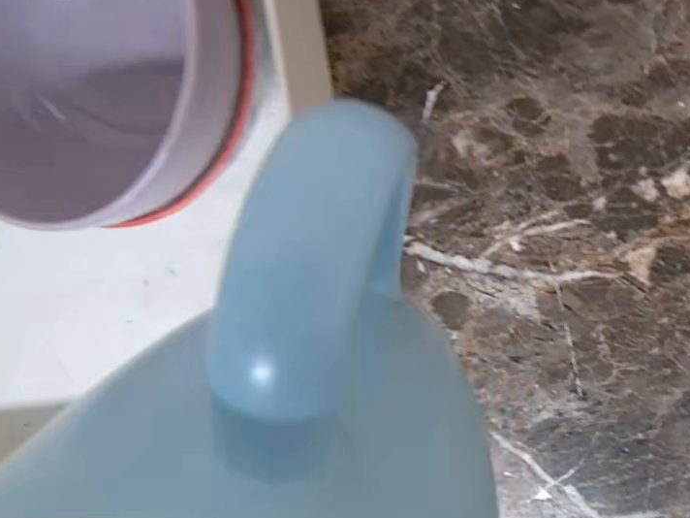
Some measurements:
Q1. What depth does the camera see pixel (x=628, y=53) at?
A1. 24.8 cm

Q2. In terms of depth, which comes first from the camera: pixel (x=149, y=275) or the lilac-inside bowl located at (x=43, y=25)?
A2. The lilac-inside bowl located at (x=43, y=25)

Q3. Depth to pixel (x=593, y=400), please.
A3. 26.9 cm

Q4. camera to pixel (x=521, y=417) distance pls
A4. 28.1 cm

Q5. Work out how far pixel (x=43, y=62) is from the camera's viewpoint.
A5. 27.2 cm

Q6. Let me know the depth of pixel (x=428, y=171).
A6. 28.0 cm

